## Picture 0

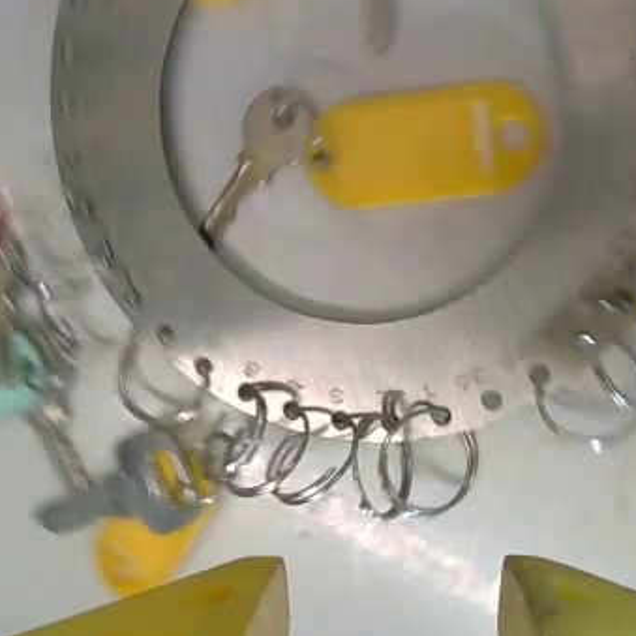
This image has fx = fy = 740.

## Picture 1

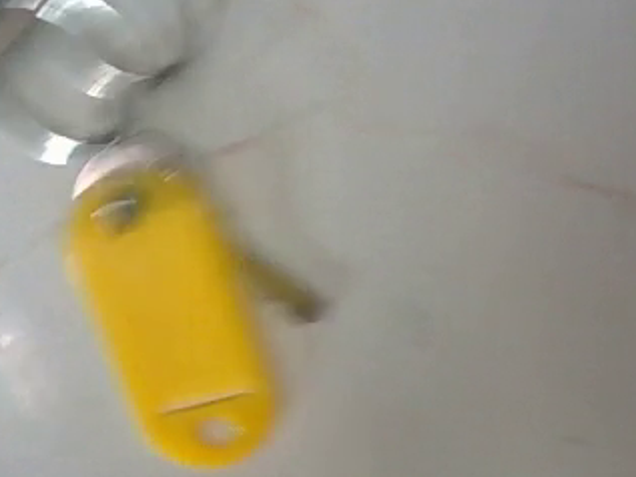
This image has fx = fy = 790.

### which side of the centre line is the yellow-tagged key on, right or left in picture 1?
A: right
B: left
B: left

